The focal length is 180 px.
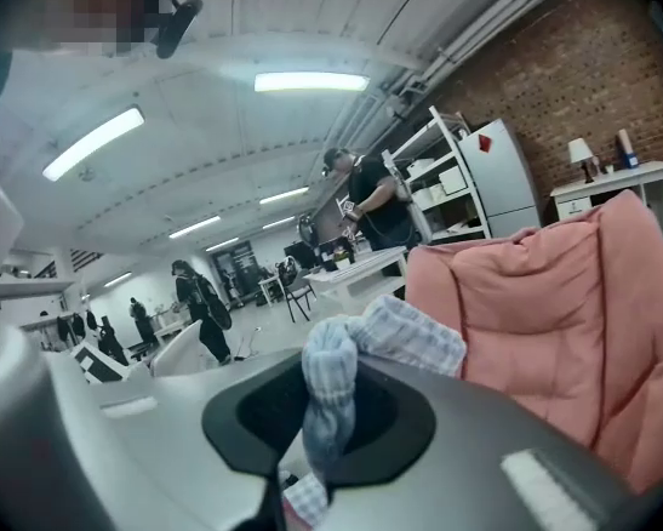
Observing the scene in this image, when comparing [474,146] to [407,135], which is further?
[407,135]

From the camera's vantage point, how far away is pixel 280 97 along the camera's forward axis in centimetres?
167.7

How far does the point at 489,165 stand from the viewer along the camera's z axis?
1.30 meters

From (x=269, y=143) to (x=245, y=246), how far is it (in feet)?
9.56

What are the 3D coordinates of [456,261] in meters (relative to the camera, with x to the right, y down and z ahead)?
(0.334, -0.009, 0.437)

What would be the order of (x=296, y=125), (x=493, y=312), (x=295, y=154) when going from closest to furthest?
(x=493, y=312) → (x=296, y=125) → (x=295, y=154)

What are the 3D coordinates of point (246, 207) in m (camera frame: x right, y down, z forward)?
(-2.192, -1.480, 4.325)

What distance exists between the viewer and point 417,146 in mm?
2082

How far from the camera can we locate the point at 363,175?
129.2 centimetres

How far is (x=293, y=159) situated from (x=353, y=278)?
3193mm

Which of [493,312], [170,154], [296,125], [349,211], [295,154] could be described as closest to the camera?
[493,312]

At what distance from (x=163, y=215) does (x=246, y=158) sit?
2.18 meters

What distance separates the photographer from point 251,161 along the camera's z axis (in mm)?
2635

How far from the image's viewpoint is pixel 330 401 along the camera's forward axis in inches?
3.45

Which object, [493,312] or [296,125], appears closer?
[493,312]

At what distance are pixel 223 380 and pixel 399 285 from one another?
1.31 metres

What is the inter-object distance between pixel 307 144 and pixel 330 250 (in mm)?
2677

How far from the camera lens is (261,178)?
3.47 metres

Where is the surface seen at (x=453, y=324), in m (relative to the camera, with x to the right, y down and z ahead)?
(0.307, 0.150, 0.403)

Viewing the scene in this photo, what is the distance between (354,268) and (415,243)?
23.12 inches

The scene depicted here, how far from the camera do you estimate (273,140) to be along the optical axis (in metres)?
2.47

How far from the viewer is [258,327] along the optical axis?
3225mm

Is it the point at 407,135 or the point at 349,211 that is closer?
the point at 349,211
